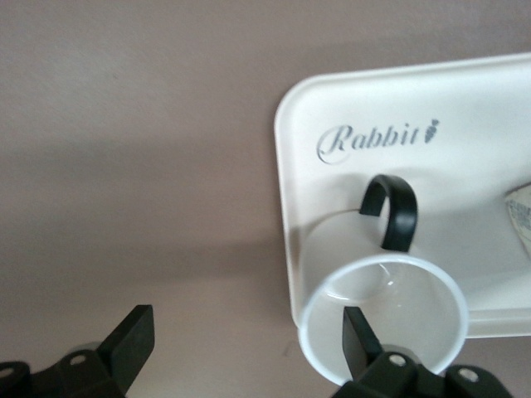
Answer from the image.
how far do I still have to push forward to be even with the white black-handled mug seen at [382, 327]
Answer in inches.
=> 2.9 in.
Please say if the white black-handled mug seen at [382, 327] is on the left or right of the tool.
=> From what I can see, right.
